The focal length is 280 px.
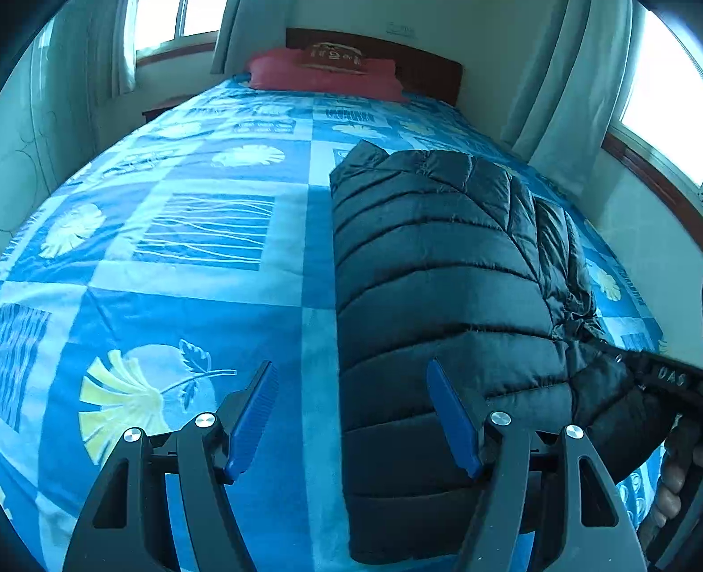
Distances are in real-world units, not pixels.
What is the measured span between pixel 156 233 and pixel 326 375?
10.15 inches

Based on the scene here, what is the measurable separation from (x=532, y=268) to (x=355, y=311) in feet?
0.449

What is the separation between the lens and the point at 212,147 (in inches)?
17.62

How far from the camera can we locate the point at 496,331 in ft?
0.445

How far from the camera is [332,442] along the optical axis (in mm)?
165

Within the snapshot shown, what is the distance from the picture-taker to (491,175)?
0.693 feet

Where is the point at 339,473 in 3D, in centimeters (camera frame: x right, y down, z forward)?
(-0.9, 12.5, 15.1)

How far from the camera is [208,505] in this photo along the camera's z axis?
3.8cm

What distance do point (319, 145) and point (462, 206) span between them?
0.425 m

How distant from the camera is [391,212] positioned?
8.27 inches

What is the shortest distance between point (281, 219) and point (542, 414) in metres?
0.317

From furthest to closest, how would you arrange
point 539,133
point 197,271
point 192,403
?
point 539,133 > point 197,271 > point 192,403

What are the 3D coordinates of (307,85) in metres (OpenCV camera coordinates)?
(-0.210, -0.952, 1.023)

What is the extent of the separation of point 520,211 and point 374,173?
0.481 ft

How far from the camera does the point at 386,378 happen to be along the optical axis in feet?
0.453

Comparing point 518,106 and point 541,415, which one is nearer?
point 541,415

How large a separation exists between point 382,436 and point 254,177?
389 mm

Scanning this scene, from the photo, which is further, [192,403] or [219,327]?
[219,327]

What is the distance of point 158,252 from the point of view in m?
0.242

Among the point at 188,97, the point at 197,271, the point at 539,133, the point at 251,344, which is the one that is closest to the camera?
the point at 251,344

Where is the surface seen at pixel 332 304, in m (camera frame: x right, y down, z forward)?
(-0.017, 0.017, 0.248)

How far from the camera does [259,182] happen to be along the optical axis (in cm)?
36.9
